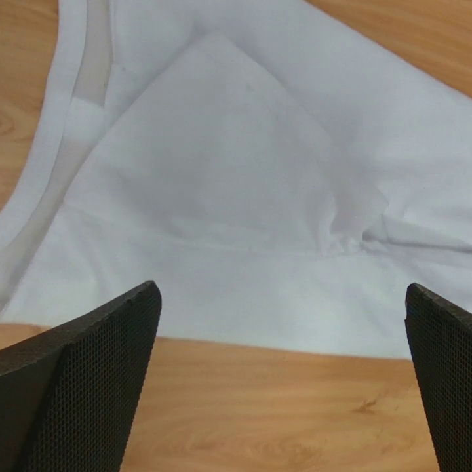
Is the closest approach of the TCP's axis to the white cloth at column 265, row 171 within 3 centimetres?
no
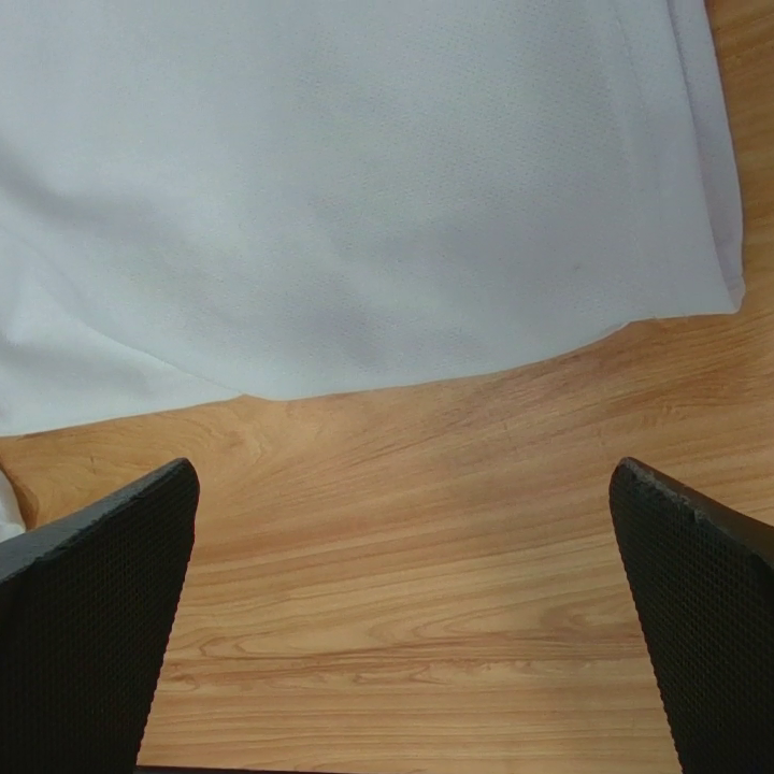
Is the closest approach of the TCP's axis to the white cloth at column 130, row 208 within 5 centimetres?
no
